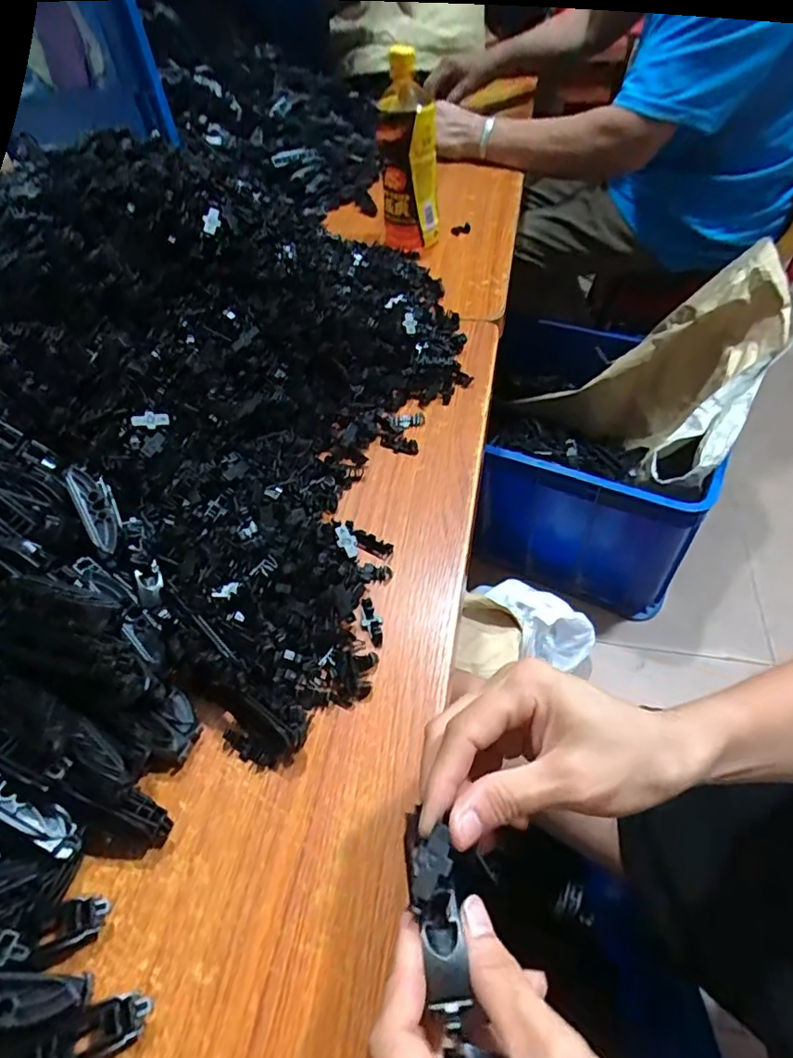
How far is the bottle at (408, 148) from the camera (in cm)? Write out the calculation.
Edge pixels: (402, 45), (410, 252)
Real size: about 23.9 cm
Size in pixels = sqrt((410 - 402)^2 + (252 - 45)^2) = 207 px
Focal length: about 560 px
Depth = focal length * real size / size in pixels = 560 * 23.9 / 207 = 64.7 cm
